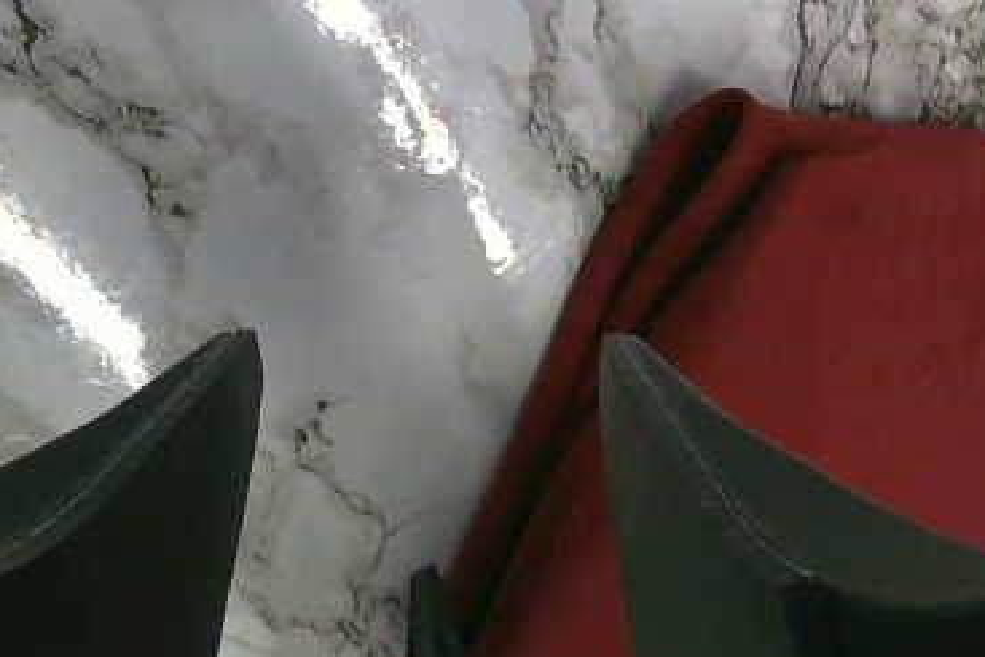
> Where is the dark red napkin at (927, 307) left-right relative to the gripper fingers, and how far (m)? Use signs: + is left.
-0.148
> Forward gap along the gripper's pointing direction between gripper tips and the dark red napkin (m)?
0.108
